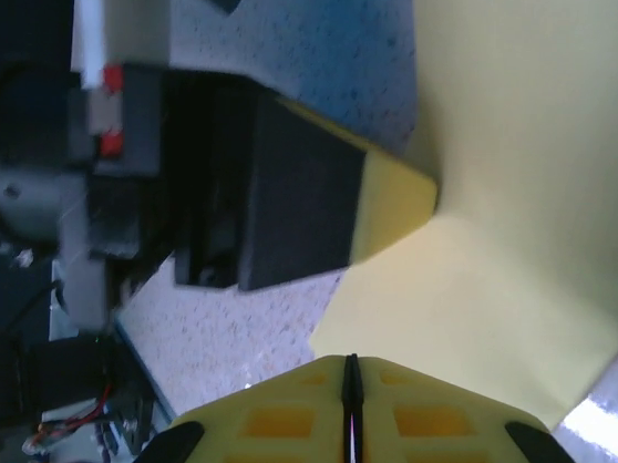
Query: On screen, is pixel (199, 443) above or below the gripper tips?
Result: below
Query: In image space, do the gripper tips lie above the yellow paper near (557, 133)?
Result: no
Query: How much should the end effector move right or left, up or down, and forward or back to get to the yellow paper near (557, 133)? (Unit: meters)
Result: right: 0.060 meters, up: 0.038 meters, forward: 0.055 meters
